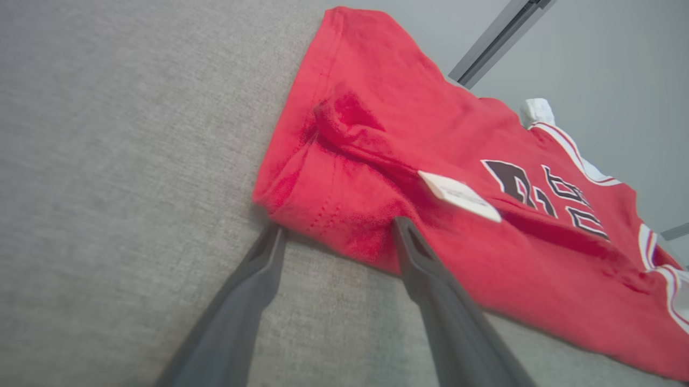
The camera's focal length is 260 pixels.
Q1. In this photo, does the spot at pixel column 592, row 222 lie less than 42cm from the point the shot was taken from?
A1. Yes.

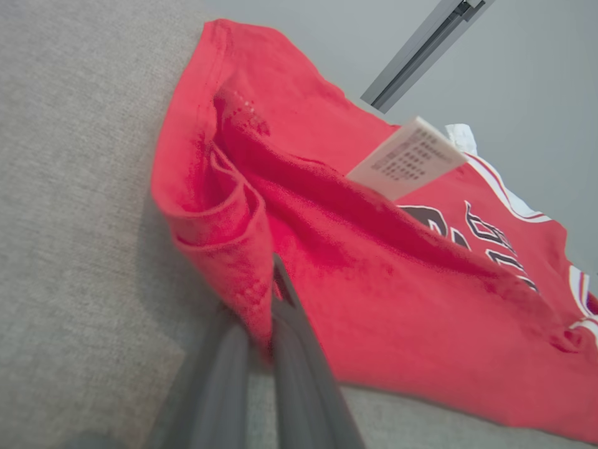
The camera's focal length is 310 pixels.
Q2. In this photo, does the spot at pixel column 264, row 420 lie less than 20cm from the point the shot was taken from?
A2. Yes.

